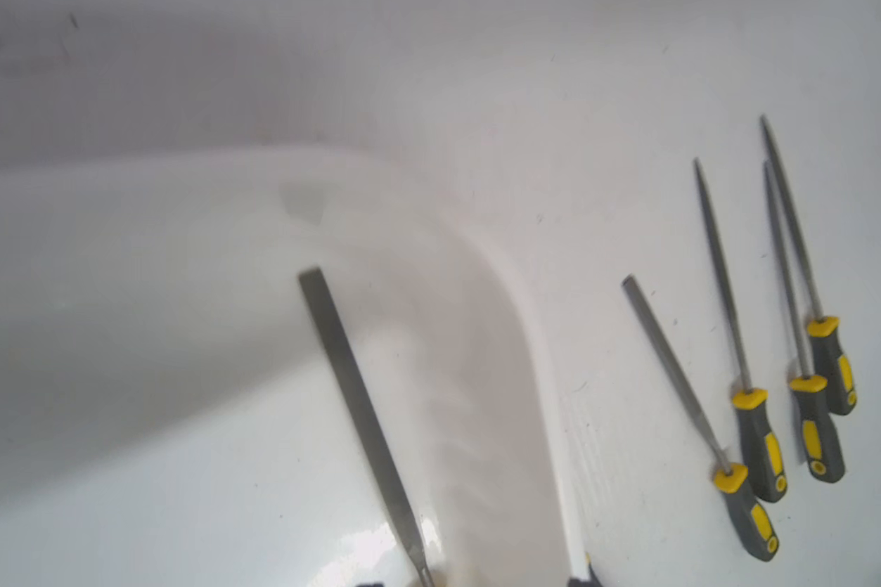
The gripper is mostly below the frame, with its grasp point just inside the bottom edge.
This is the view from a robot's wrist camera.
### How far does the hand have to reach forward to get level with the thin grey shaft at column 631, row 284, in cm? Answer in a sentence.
Counting only the direction the gripper points, the thin grey shaft at column 631, row 284 is ahead of the jaw tips by 14.5 cm.

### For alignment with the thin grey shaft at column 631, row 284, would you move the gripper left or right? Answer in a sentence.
To bring the tool in line with the thin grey shaft at column 631, row 284, nudge it right.

